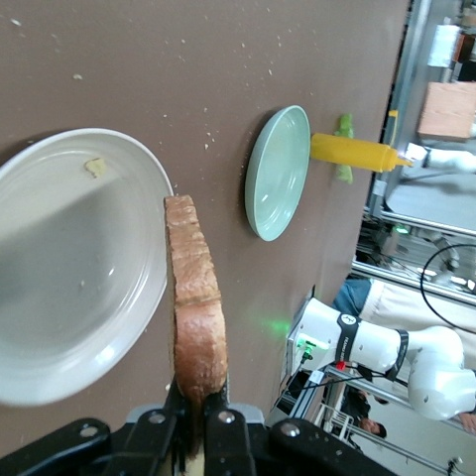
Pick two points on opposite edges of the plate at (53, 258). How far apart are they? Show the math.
True span: about 19.1 cm
Opposite edges: (44, 403), (62, 133)
Span in the image = sqrt((62 - 44)^2 + (403 - 133)^2) = 271 px
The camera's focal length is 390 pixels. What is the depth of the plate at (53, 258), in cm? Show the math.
Distance from the camera = focal length * true span / span in the image = 390 * 19.1 / 271 = 27.5 cm
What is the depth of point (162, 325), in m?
0.436
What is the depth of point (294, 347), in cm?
100.5
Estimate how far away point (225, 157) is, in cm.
45.9
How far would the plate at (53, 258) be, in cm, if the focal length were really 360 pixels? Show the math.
Distance from the camera = focal length * true span / span in the image = 360 * 19.1 / 271 = 25.4 cm
